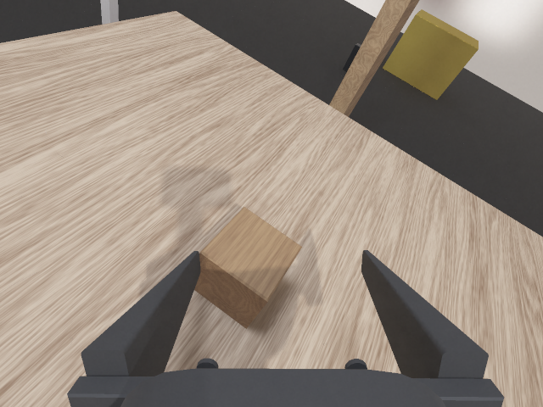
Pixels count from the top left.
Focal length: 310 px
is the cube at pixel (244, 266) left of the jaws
Yes.
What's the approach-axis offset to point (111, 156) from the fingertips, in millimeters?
84 millimeters.
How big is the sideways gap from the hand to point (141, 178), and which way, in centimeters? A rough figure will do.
10 centimeters left.
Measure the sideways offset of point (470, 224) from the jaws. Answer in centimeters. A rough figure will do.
19 centimeters right.
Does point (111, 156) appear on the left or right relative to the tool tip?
Left.
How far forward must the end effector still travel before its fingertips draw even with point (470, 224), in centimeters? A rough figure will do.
16 centimeters.
